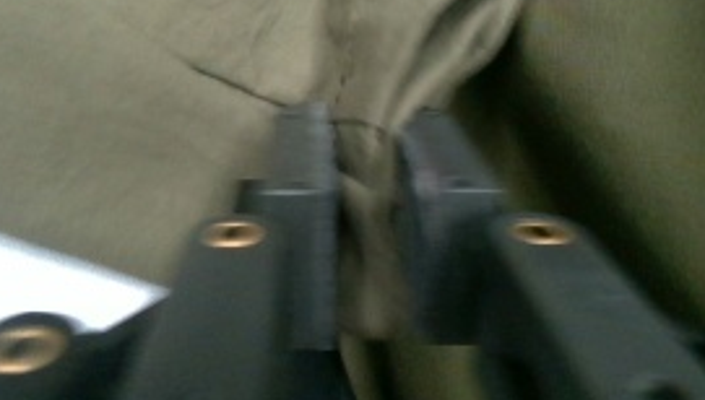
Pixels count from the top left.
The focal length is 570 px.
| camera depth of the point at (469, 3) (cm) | 11.7 |
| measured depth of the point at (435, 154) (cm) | 9.3 |
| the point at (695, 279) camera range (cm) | 10.6 |
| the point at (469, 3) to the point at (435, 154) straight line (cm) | 4.2 |
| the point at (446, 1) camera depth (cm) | 11.1 |
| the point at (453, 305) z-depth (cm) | 8.4 |
